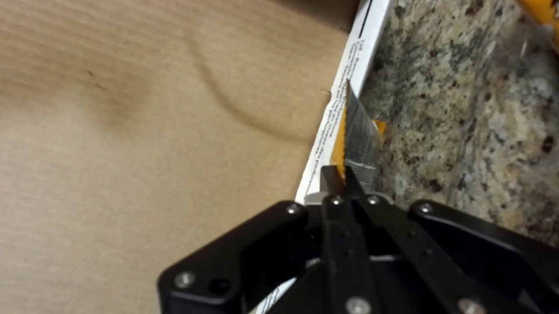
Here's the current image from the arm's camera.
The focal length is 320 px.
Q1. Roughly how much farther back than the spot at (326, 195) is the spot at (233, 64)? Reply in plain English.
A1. Subtracting the depth of the spot at (326, 195) from that of the spot at (233, 64) gives 7.2 cm.

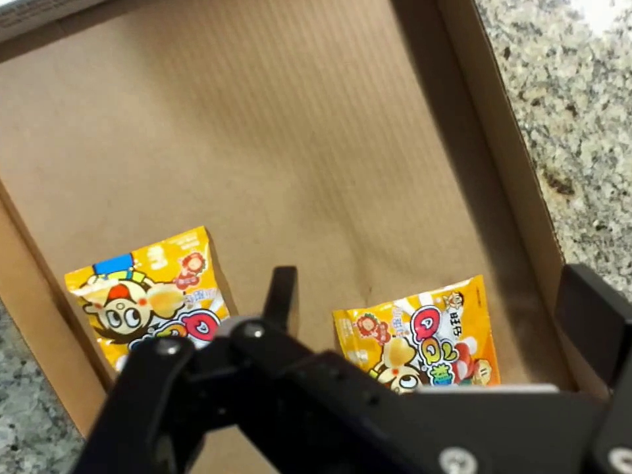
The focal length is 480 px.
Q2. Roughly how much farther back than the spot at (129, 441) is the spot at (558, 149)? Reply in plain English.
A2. Subtracting the depth of the spot at (129, 441) from that of the spot at (558, 149) gives 26.8 cm.

